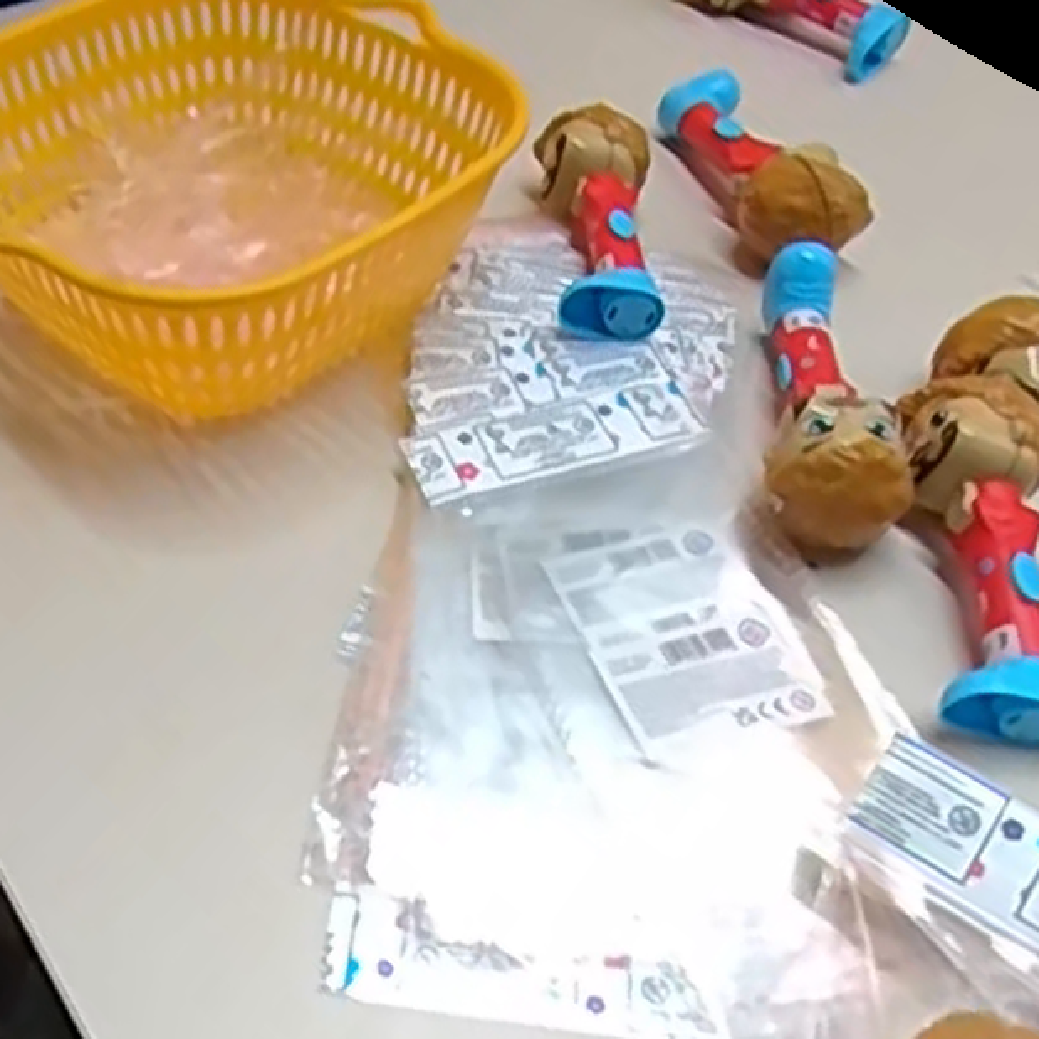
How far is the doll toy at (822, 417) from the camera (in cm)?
42.9
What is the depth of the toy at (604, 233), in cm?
49.5
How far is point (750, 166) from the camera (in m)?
0.511
